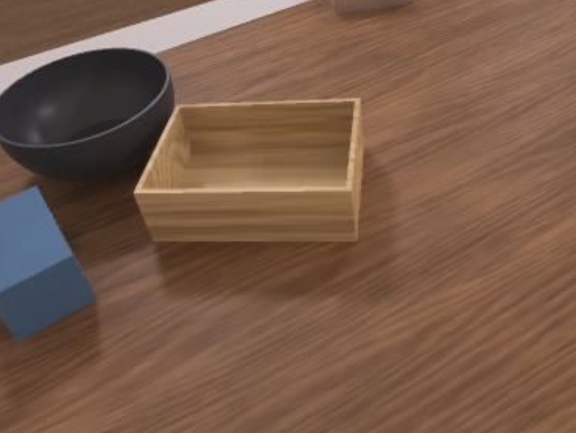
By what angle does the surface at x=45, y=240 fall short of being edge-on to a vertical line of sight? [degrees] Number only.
90
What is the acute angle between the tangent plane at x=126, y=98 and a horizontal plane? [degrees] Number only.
47
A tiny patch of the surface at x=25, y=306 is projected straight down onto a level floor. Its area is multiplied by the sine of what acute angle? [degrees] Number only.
0
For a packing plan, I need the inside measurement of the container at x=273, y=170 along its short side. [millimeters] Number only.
61
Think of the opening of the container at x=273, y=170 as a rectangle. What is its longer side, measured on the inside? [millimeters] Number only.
88
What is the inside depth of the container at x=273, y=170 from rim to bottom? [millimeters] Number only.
27
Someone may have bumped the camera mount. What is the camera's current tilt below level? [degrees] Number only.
43
